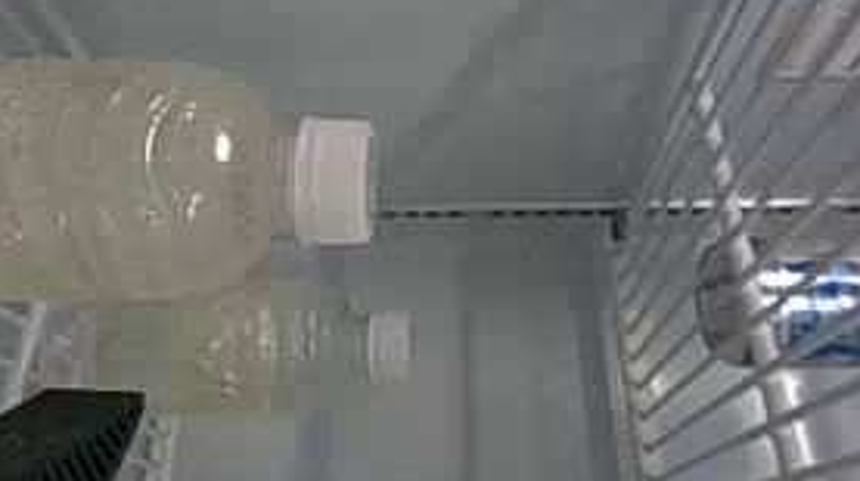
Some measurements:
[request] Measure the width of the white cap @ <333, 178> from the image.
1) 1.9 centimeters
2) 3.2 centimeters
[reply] 1) 1.9 centimeters
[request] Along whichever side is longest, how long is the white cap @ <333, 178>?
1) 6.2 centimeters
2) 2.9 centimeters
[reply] 2) 2.9 centimeters
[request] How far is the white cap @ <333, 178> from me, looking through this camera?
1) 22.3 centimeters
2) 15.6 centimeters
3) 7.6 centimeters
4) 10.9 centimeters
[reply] 2) 15.6 centimeters
